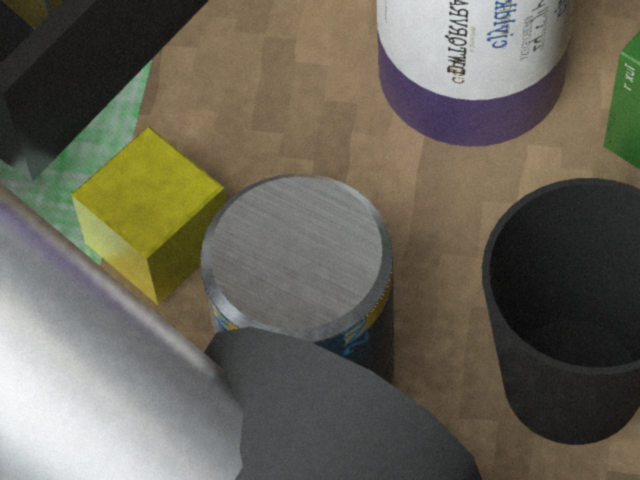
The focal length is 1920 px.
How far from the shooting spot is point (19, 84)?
825 millimetres

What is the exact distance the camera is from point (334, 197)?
0.747 meters

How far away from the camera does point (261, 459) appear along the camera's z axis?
1.896 feet

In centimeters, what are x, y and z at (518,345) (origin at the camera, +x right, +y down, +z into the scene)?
(7.5, 4.0, 72.5)

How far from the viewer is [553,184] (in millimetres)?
758

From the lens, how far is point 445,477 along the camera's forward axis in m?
0.597

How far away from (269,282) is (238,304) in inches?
0.58

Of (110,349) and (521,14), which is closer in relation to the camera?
(110,349)

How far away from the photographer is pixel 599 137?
88.4 cm

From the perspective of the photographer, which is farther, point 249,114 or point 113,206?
point 249,114

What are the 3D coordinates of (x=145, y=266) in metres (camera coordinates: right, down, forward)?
(-0.074, 0.011, 0.820)

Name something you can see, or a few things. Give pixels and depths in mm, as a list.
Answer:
- block [149,213]: 819 mm

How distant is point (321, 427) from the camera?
582mm

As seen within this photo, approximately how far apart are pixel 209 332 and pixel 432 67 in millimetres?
151

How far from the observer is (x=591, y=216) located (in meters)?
0.774

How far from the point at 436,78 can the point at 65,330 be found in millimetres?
320

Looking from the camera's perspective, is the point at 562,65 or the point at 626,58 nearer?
the point at 626,58

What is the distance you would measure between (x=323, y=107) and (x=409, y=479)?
1.112 feet
